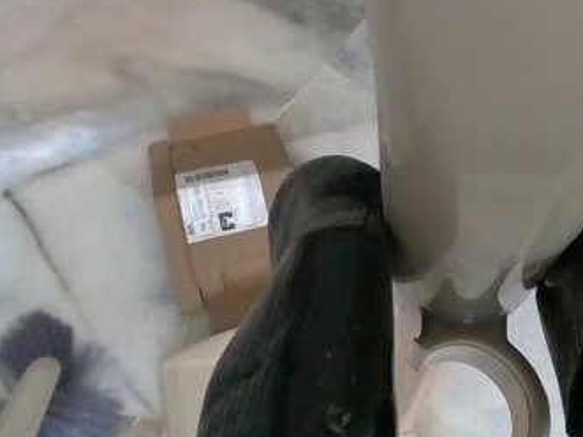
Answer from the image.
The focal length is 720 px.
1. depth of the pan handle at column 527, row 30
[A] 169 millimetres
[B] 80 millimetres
B
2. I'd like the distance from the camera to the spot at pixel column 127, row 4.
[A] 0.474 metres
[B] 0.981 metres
B
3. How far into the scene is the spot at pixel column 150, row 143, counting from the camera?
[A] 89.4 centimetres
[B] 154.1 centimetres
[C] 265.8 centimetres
A
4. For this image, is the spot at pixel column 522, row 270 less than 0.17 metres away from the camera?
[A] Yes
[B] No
A
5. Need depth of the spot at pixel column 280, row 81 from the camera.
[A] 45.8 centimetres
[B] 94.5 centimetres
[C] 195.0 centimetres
B
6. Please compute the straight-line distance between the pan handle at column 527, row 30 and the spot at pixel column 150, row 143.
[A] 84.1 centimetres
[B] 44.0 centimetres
A
